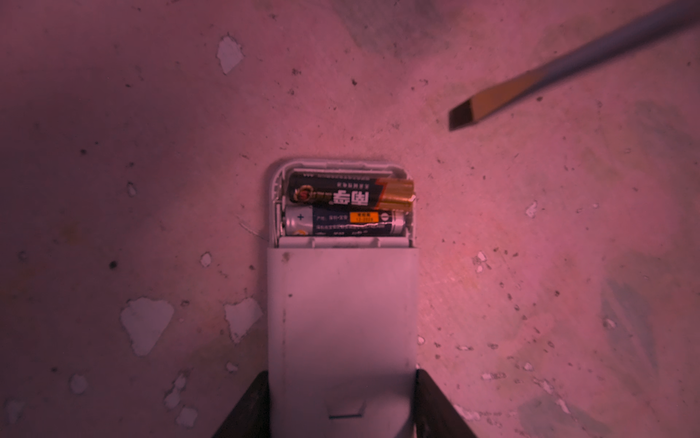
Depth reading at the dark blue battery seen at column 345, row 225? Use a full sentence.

Along the camera's viewing axis, the dark blue battery seen at column 345, row 225 is 8.7 cm out.

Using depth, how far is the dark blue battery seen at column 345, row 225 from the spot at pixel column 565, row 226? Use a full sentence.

The distance separating the dark blue battery seen at column 345, row 225 and the spot at pixel column 565, row 226 is roughly 10.1 cm.

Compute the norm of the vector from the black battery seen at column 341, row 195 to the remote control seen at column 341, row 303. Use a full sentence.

The vector from the black battery seen at column 341, row 195 to the remote control seen at column 341, row 303 has a length of 3.5 cm.

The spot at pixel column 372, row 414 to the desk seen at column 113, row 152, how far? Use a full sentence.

The Euclidean distance from the spot at pixel column 372, row 414 to the desk seen at column 113, row 152 measures 12.9 cm.

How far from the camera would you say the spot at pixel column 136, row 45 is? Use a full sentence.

The spot at pixel column 136, row 45 sits 8.9 cm from the camera.

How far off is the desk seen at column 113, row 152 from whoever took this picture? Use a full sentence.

From the lens, the desk seen at column 113, row 152 is about 9.0 cm away.

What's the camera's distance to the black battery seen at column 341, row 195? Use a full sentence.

From where the picture was taken, the black battery seen at column 341, row 195 is about 8.7 cm away.

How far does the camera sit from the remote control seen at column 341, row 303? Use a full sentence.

Looking through the camera, the remote control seen at column 341, row 303 is about 8.4 cm away.

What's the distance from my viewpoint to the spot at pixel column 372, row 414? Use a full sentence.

Looking through the camera, the spot at pixel column 372, row 414 is about 8.6 cm away.

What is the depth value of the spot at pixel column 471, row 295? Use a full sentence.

The z-distance from the camera to the spot at pixel column 471, row 295 is 10.5 cm.

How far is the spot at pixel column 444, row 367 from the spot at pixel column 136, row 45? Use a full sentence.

The actual distance between the spot at pixel column 444, row 367 and the spot at pixel column 136, row 45 is close to 16.8 cm.

